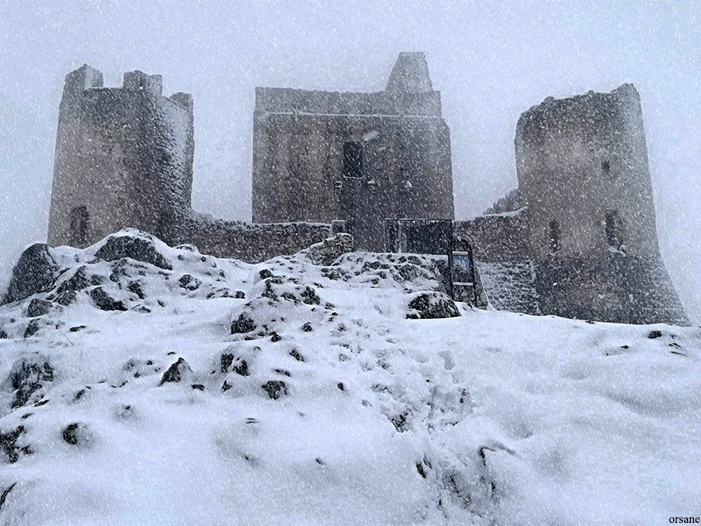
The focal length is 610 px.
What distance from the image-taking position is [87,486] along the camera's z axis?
125 inches

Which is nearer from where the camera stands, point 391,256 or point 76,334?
point 76,334

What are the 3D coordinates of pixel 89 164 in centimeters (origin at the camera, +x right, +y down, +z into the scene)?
(-680, -258, 1606)

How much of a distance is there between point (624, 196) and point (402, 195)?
7078 mm

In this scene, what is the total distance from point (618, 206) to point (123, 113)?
13.1 meters

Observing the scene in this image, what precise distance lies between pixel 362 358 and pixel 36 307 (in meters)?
4.34

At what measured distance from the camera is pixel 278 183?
19258 millimetres

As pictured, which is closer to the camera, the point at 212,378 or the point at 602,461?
the point at 602,461

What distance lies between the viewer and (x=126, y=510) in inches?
120

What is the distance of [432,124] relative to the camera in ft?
68.9

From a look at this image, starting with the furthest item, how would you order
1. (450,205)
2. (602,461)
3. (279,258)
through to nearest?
(450,205) → (279,258) → (602,461)

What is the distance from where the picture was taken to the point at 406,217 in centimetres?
1983

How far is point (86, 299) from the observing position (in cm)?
761

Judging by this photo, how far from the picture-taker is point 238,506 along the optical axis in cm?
322

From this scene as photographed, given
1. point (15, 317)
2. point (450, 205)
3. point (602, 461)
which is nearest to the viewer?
point (602, 461)

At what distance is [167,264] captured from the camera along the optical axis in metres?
9.27

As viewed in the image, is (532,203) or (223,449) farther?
(532,203)

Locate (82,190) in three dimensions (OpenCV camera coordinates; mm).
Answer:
(-6922, -1873, 15891)

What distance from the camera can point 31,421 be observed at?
3907 mm

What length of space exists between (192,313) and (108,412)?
9.44 feet

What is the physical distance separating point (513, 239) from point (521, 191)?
1457 millimetres

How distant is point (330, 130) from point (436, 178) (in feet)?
12.8

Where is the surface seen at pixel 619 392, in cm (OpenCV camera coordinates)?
(190, 92, 432)
